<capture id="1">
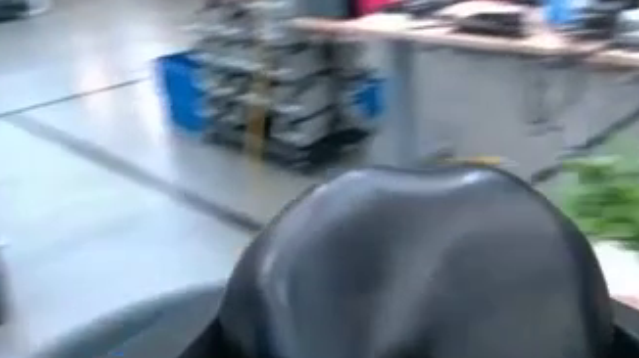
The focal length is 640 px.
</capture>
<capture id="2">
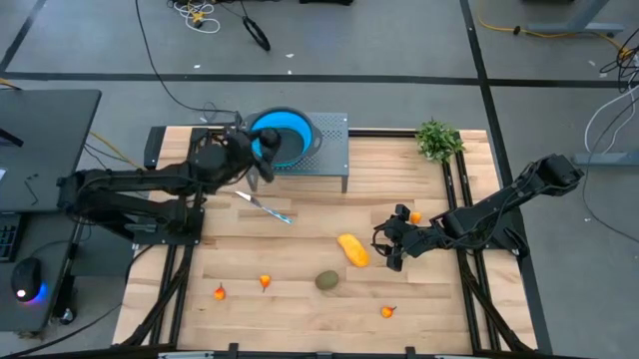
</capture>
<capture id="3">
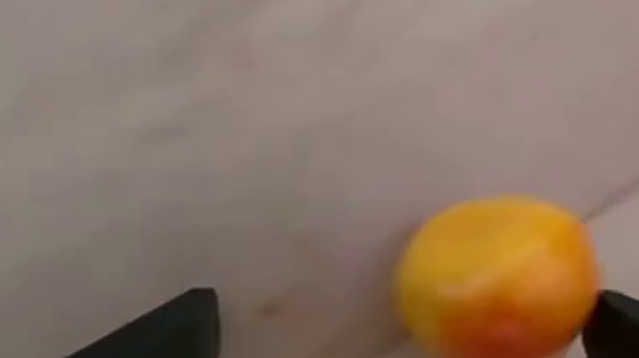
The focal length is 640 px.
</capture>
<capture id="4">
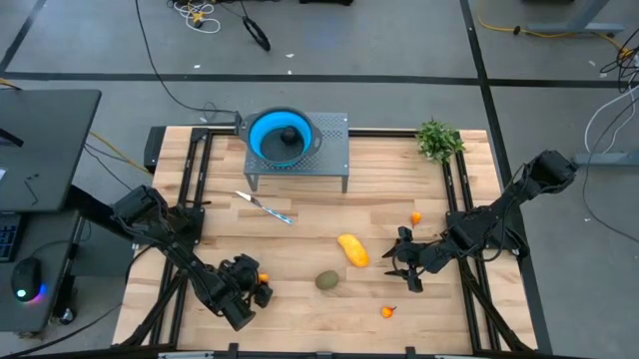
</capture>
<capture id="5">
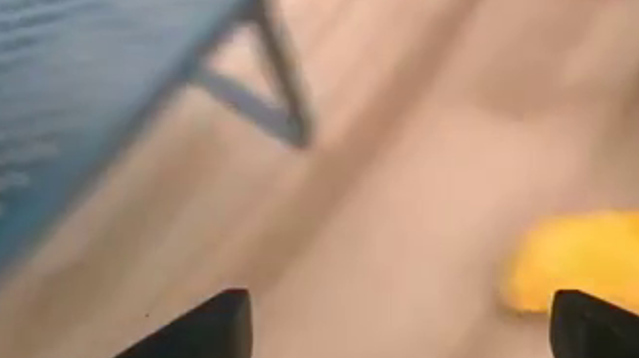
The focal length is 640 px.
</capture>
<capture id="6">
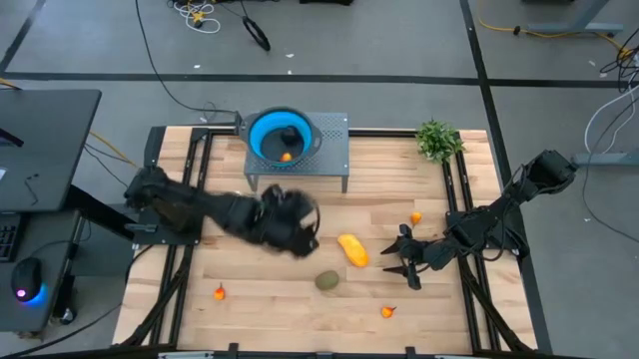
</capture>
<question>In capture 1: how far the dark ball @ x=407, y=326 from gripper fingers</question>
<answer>about 31 mm</answer>
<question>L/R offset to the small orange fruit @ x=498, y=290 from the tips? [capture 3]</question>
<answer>right: 13 mm</answer>
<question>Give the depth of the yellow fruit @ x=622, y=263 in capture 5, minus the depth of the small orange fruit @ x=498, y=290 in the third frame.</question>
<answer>223 mm</answer>
